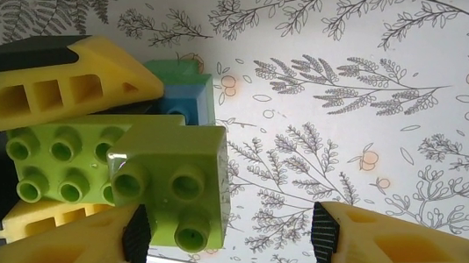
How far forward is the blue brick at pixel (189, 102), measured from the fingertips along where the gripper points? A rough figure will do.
2 in
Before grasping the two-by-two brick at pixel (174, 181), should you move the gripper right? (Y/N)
N
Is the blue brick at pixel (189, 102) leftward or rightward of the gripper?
Left
